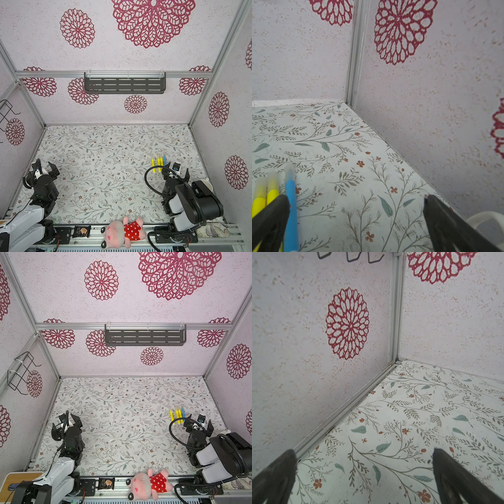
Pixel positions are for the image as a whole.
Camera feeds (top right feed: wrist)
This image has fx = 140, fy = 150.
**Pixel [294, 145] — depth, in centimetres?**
29.1

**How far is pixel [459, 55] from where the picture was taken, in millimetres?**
287

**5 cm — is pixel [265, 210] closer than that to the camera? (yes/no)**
no

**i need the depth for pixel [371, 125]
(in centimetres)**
53.4

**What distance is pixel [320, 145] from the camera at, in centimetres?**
31.1

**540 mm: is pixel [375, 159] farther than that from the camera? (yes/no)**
no

